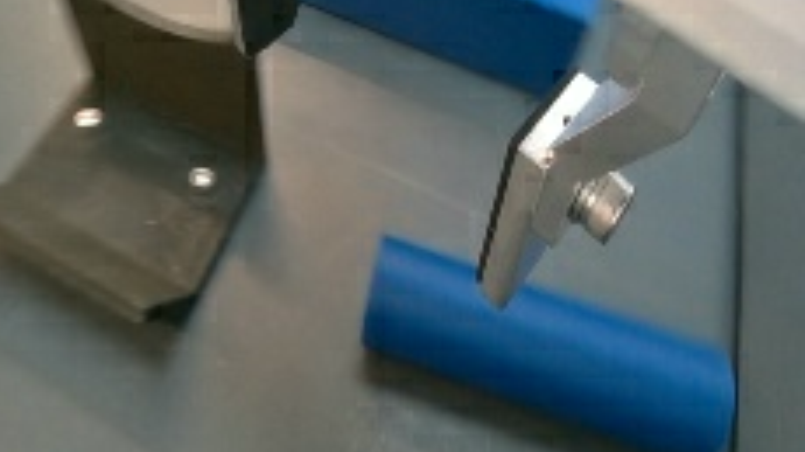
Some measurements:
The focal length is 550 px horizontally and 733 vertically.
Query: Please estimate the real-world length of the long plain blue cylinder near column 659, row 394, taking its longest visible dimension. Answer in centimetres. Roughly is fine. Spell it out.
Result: Fifteen centimetres.
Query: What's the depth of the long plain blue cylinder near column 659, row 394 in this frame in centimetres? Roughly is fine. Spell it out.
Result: Twenty-two centimetres.
